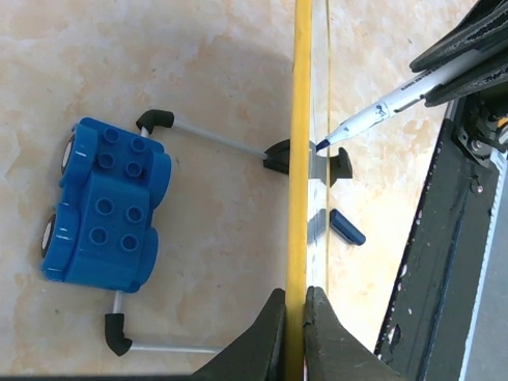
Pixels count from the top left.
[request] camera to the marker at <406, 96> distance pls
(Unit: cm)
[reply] 19.5 cm
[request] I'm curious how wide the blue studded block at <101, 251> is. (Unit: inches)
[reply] 2.0 in
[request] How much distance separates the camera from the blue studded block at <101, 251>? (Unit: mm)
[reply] 232 mm
